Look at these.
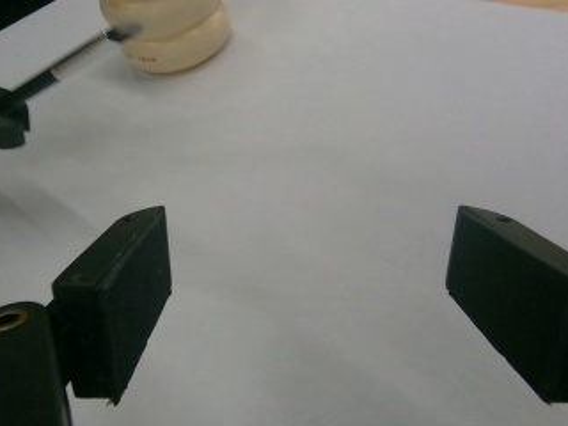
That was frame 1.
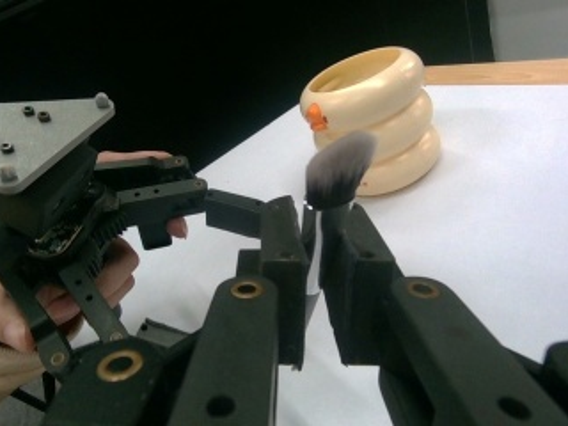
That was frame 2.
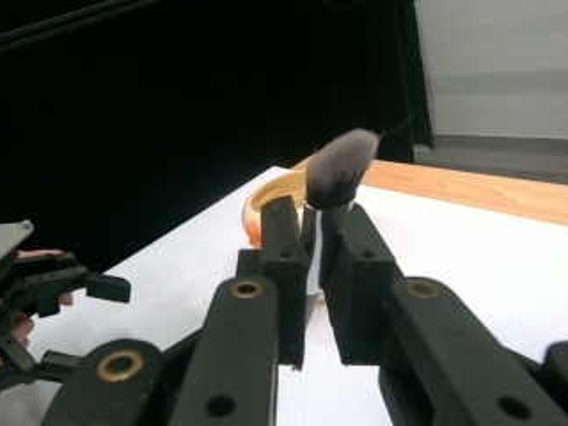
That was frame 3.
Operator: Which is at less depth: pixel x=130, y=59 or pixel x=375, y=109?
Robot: Pixel x=130, y=59
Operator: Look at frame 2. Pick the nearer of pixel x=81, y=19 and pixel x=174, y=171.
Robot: Pixel x=174, y=171
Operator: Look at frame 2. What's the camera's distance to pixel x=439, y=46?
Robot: 1.381 m
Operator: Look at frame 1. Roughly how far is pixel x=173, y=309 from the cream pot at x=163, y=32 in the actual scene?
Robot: 0.223 m
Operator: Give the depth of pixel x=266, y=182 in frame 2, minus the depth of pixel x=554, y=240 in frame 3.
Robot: 0.114 m
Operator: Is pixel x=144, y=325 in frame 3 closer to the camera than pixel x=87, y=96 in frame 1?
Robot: No
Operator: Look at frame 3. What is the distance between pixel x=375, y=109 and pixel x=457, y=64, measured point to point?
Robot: 0.488 m
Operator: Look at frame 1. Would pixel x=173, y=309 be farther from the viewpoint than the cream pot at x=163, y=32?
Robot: No
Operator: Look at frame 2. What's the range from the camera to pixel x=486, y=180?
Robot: 0.294 m
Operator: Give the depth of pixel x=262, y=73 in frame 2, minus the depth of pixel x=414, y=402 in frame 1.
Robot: 1.174 m
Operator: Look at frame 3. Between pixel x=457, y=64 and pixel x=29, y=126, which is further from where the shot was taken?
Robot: Pixel x=457, y=64
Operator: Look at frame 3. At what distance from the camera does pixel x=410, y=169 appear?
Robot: 0.563 m
